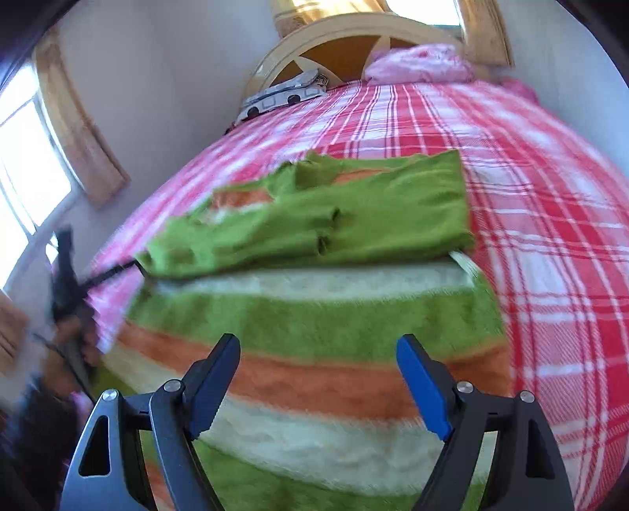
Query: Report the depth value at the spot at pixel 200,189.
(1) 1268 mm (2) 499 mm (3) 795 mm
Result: (2) 499 mm
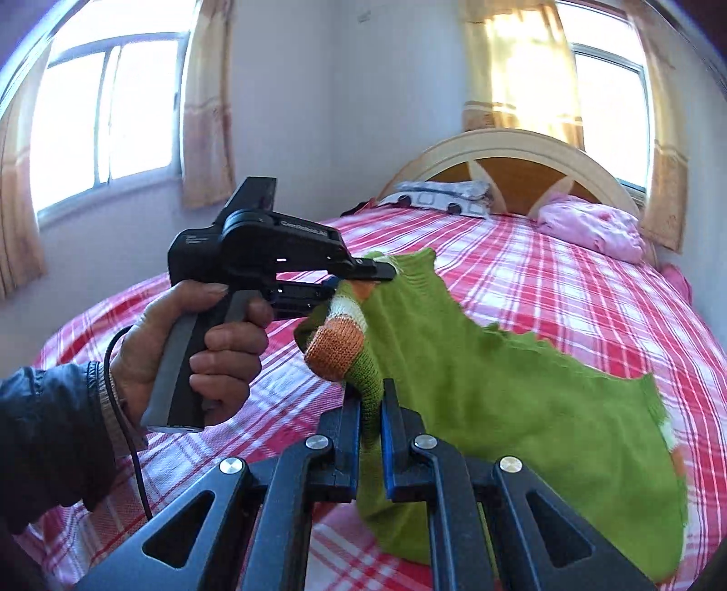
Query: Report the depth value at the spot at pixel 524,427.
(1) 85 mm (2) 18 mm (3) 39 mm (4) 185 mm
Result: (4) 185 mm
